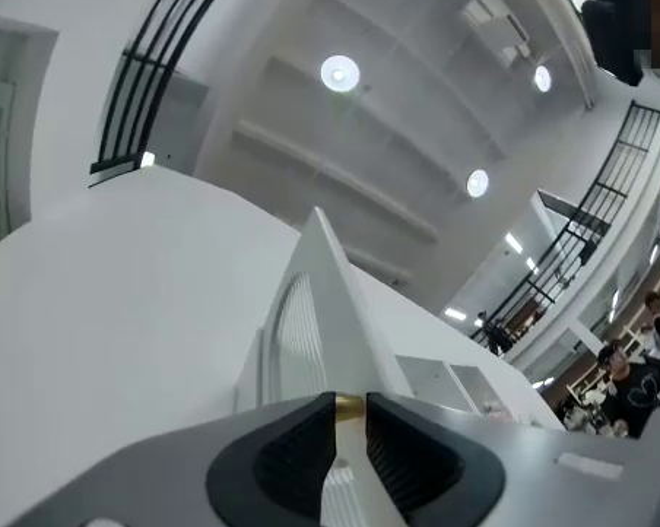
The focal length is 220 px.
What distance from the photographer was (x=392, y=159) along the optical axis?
4.15 metres

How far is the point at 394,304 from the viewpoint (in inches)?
62.81

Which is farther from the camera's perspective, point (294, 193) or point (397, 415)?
point (294, 193)

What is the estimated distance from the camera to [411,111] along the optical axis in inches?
145.42

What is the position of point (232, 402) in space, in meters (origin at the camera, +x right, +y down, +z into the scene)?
(-0.261, 0.352, 0.486)

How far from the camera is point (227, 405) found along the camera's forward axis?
18.61 inches

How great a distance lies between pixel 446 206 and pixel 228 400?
5.39m

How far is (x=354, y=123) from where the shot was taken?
3802 mm

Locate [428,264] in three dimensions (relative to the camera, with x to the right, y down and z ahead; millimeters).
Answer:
(2493, 1, 5271)

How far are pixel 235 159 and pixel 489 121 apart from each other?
516.1cm

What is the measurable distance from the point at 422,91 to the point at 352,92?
4.385ft

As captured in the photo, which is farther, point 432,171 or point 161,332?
point 432,171

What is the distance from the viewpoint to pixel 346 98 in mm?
3573

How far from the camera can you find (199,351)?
571mm

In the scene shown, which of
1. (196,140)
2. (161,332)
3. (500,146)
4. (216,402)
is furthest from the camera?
(500,146)

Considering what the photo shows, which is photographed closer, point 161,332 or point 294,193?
point 161,332

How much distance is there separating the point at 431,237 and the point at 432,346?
14.367ft

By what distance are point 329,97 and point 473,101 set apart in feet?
9.46

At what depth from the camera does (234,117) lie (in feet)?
11.27

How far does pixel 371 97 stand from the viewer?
3.56 meters

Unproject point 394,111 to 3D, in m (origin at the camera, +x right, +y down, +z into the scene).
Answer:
(1.158, -2.908, 3.704)

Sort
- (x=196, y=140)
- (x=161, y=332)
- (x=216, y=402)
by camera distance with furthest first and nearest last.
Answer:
(x=196, y=140)
(x=161, y=332)
(x=216, y=402)

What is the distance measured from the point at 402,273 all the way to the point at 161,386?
543.7cm
